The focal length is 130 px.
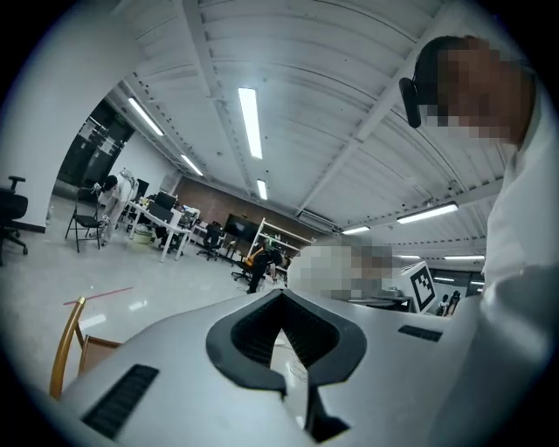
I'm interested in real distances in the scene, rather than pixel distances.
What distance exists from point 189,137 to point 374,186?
4.51 meters

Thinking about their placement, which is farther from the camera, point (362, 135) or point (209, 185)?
point (209, 185)

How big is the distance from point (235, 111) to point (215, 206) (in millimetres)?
3752

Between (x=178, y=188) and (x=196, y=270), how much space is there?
4.11m

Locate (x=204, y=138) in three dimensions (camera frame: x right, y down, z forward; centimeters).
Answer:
(-178.4, -213.8, 262.8)

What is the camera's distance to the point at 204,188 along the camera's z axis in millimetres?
4876

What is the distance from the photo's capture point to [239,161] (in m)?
3.04

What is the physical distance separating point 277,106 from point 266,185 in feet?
8.62

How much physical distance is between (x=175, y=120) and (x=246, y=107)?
249.7cm

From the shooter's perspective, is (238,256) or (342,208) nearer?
(342,208)

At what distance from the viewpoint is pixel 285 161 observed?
8.570 ft

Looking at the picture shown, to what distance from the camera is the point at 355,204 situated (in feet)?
9.91

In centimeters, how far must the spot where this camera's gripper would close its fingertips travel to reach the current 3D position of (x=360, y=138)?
184.0

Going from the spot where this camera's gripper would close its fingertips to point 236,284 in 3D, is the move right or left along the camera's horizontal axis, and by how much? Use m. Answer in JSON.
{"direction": "left", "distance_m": 1.033}

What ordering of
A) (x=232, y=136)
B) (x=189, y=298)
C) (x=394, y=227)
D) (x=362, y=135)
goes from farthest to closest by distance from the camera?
(x=394, y=227), (x=232, y=136), (x=189, y=298), (x=362, y=135)

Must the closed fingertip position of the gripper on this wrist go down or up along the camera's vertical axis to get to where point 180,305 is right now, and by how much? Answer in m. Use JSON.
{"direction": "down", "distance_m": 0.985}

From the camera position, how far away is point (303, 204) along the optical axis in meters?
4.07

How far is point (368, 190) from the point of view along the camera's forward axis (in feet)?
7.70

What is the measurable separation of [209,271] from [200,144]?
131.81 inches

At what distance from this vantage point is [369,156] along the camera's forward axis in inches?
63.88

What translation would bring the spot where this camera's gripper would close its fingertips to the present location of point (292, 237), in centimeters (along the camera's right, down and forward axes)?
(49.1, 37.4, 472.7)

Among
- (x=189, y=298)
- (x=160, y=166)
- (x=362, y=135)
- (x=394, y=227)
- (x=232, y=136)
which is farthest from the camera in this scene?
(x=160, y=166)

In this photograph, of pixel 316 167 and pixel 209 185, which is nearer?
pixel 316 167

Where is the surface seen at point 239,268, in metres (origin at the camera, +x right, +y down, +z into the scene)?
(-1.357, 1.478, 4.434)

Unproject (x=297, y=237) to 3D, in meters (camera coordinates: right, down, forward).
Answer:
(0.684, 0.422, 4.773)

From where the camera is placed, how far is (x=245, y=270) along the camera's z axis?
3.44 meters

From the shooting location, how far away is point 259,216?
4.92 m
